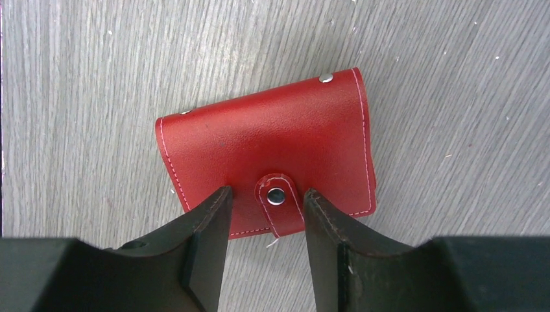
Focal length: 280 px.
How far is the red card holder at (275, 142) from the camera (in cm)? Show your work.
Actual size ≈ 10.3 cm
Edges: (175, 187), (369, 139)
Apparent size = sqrt((369 - 175)^2 + (187 - 139)^2) = 200 px
Distance = focal length * actual size / apparent size = 280 * 10.3 / 200 = 14.4 cm
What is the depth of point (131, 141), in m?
0.163
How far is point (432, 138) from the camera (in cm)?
15.3
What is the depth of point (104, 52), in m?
0.148
